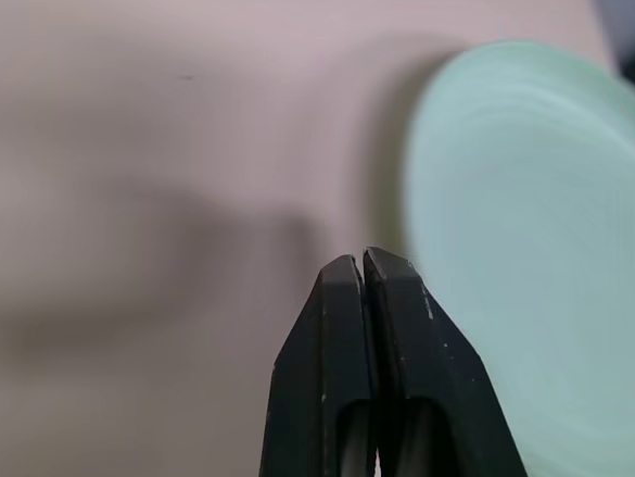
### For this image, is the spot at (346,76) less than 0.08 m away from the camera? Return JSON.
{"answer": false}

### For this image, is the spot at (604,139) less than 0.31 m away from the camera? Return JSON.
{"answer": true}

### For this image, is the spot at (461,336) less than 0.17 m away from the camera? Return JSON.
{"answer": true}

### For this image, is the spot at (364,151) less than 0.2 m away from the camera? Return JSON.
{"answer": true}

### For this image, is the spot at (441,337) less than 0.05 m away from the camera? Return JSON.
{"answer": false}

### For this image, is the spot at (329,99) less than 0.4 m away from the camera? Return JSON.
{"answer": true}

